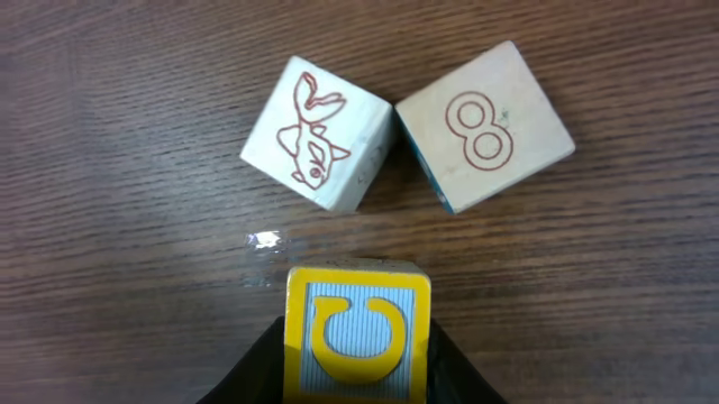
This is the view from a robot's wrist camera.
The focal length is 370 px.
the line drawing located at column 303, row 140 depth (from camera):
91 millimeters
lens-to-yellow-faced cube located at column 357, row 299 distance:
73 millimeters
side shift to align with the line drawing located at column 303, row 140:
13 millimeters left
planar end effector move to the yellow-faced cube located at column 357, row 299:
1 millimeter right, then 23 millimeters up
